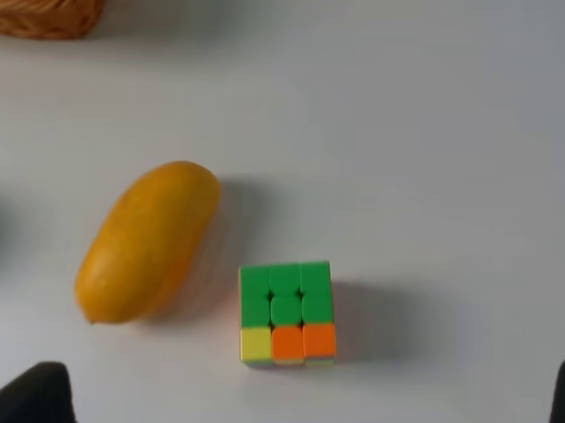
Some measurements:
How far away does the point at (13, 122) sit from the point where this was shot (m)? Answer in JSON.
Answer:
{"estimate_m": 0.485}
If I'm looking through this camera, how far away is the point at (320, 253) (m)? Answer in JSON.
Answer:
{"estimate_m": 0.455}
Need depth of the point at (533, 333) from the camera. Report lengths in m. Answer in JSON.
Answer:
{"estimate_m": 0.437}
